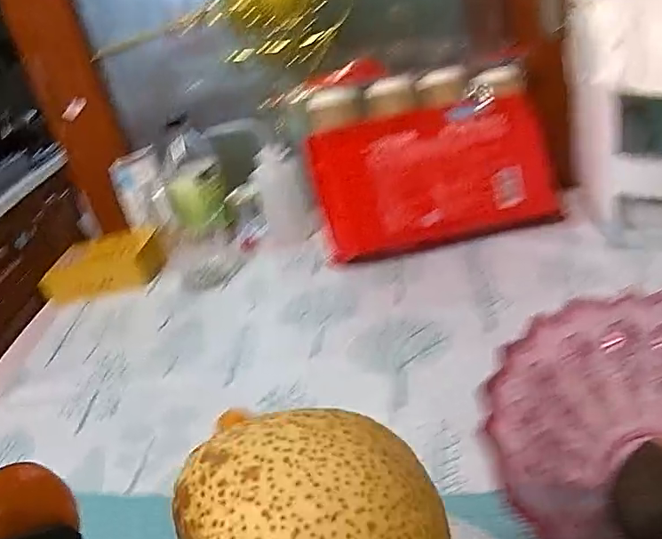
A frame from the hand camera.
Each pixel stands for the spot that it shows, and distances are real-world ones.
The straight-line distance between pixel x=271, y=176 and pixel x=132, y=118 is 29.3 cm.
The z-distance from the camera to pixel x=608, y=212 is 57.2 cm.
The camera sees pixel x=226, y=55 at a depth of 75.4 cm.
